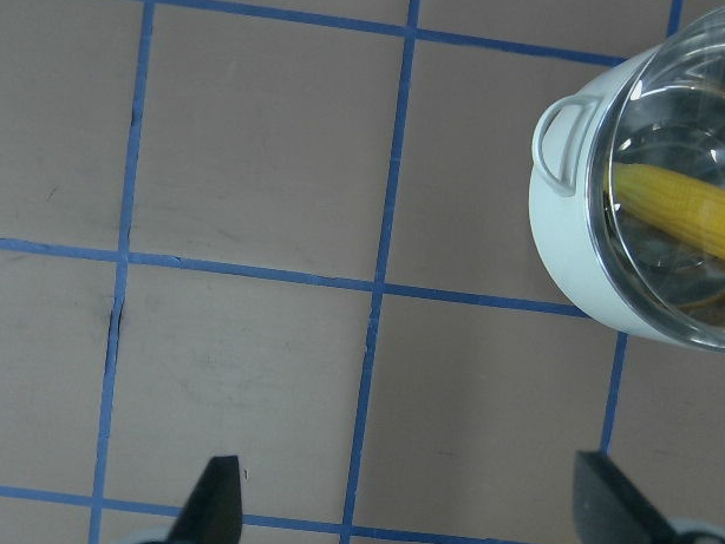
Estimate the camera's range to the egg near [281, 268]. I can't answer that: there isn't an egg in the photo.
Less than 21cm from the camera: is that where the surface at [59, 286] is? No
What is the depth value of the pot near [568, 257]? Around 43.9cm
